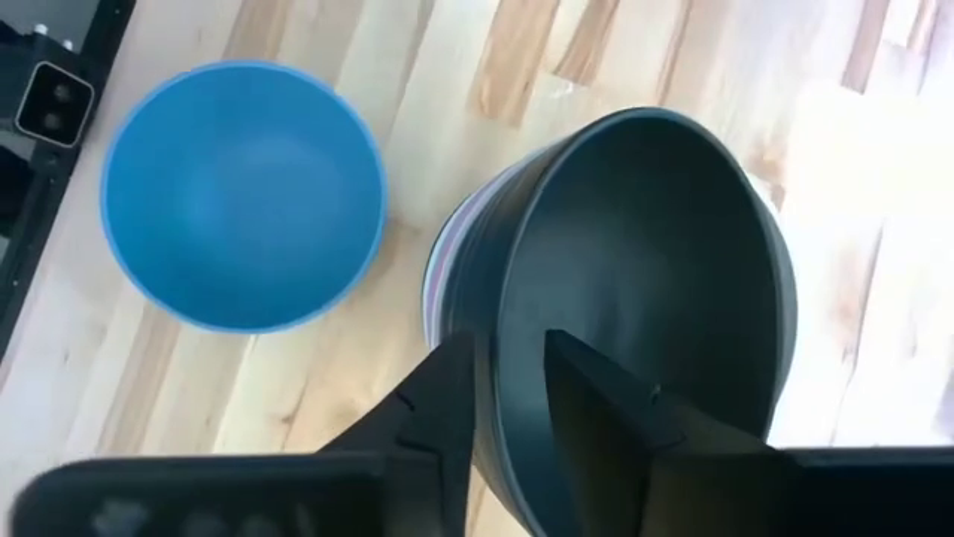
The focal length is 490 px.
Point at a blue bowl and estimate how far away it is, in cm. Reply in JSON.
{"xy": [243, 202], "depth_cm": 31.6}
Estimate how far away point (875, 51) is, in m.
0.40
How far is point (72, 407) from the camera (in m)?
0.31
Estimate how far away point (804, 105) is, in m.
0.39
